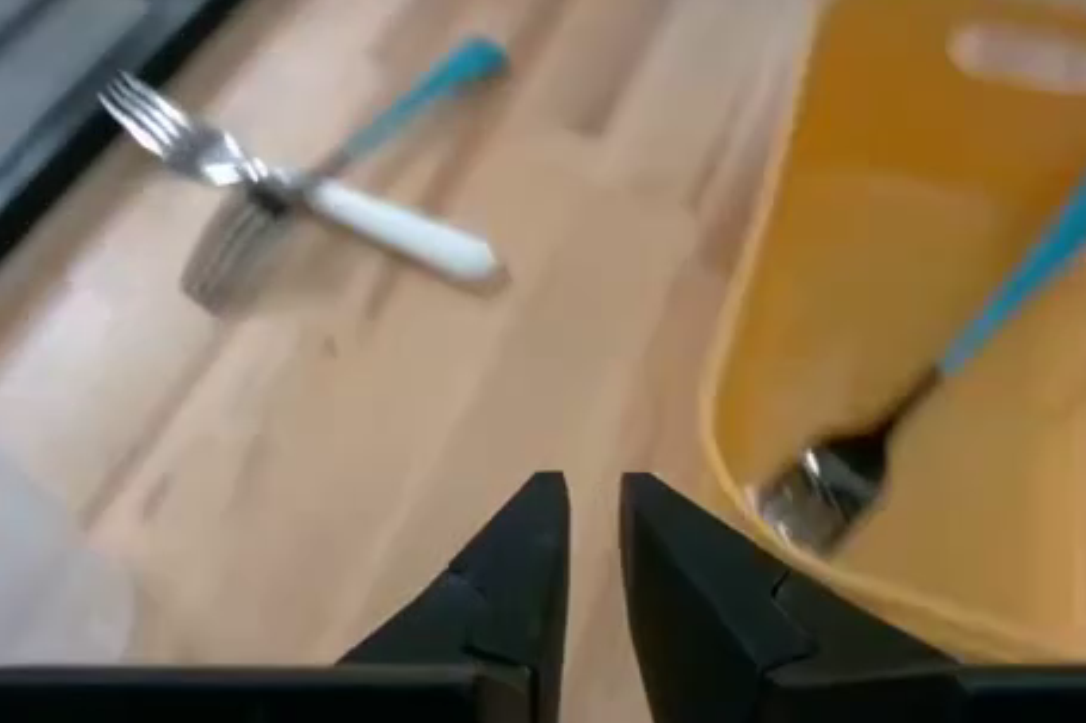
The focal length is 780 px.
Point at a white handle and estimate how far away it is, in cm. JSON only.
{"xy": [399, 227], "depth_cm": 28.5}
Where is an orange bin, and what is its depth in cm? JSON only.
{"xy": [1075, 535], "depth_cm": 23.3}
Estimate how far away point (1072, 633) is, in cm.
21.9
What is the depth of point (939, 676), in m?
0.039
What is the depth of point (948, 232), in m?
0.289
